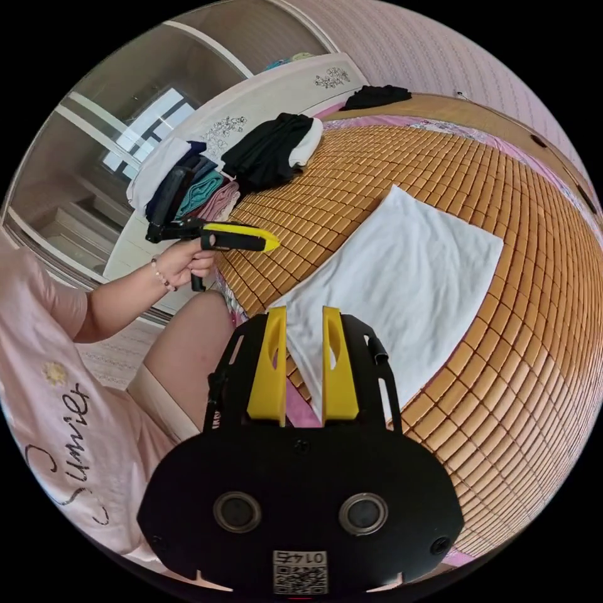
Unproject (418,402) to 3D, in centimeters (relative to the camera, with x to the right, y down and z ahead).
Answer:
(13.5, 10.9, 16.5)

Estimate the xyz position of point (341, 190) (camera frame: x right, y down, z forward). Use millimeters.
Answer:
(89, -279, 354)

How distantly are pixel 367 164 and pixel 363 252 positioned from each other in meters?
0.307

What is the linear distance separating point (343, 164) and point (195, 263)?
0.464 m

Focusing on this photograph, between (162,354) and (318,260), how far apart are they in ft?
1.307

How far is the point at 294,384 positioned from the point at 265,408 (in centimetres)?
20.0

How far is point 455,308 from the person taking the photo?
0.178 m

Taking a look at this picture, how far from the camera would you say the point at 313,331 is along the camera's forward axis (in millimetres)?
263

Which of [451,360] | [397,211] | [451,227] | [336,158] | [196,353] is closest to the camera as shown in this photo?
[451,360]

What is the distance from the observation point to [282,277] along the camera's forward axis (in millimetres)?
337

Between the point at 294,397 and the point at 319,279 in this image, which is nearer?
the point at 294,397

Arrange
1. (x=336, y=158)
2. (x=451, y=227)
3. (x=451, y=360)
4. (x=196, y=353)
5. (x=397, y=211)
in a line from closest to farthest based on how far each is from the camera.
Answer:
(x=451, y=360), (x=451, y=227), (x=397, y=211), (x=196, y=353), (x=336, y=158)

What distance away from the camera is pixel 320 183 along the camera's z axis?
15.78 inches

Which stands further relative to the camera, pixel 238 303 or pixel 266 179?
pixel 266 179

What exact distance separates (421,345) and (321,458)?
20.2 cm

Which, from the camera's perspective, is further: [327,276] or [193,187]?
[193,187]

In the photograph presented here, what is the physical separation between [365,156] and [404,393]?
568 millimetres

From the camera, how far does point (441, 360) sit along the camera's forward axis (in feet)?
0.551

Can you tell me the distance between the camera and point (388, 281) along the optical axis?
23.6cm

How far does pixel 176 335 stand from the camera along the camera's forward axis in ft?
1.167

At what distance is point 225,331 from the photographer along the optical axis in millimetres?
404

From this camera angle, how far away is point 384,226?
267 mm

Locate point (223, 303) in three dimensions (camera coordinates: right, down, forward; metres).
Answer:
(-0.207, -0.015, 0.430)
